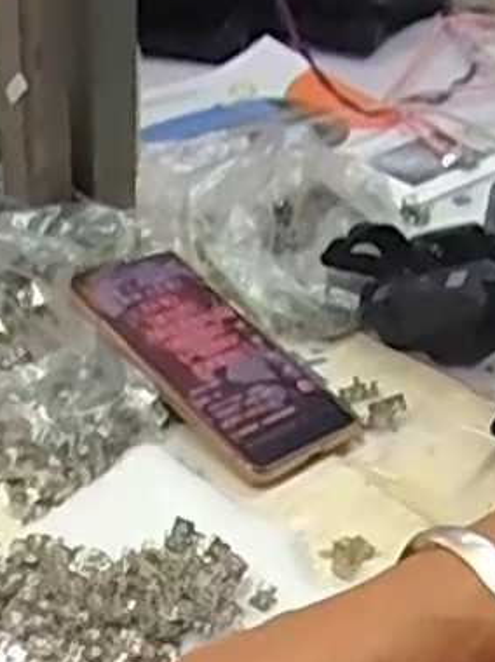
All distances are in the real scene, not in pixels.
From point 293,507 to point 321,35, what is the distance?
63.1cm

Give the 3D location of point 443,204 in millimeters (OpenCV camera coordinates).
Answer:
(136, -86, 761)

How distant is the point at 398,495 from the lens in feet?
1.62

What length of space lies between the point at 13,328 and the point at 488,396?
25.6cm

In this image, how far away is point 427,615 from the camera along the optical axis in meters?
0.25

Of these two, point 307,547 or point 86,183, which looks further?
point 86,183

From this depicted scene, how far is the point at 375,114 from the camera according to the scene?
84.5 centimetres

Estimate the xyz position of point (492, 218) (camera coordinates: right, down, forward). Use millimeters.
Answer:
(152, -68, 675)

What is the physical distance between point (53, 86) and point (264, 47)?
40.1cm

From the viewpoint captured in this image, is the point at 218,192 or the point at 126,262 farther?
the point at 218,192

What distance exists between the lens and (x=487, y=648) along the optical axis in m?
0.25

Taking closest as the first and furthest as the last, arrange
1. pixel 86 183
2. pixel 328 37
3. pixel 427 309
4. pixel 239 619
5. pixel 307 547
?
1. pixel 239 619
2. pixel 307 547
3. pixel 427 309
4. pixel 86 183
5. pixel 328 37

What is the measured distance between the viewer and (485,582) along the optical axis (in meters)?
0.26

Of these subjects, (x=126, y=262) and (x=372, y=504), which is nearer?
(x=372, y=504)

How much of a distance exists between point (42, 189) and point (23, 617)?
290 millimetres

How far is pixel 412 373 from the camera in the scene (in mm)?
580

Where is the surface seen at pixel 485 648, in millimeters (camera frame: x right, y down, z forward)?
(58, 77, 251)

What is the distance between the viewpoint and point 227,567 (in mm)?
423

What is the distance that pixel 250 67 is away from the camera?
94.3 centimetres

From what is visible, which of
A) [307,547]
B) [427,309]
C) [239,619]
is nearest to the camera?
[239,619]

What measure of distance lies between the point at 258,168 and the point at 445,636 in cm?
43.3

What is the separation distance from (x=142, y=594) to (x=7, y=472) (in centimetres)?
10.8

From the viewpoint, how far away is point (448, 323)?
1.857 ft
